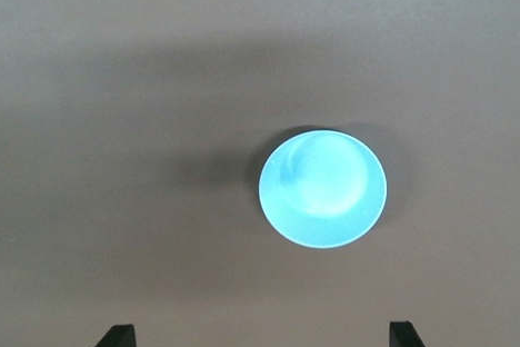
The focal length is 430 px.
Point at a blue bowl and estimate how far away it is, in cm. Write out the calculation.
Pixel: (322, 182)
Endpoints: (259, 189), (386, 189)
Size in the image = 386 − 259 = 127 px
Physical size ≈ 12.4 cm
Distance from the camera = focal length × physical size / size in the image = 430 × 12.4 / 127 = 42.0 cm
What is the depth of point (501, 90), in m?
0.411
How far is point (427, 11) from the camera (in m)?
0.390
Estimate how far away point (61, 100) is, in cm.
44.0
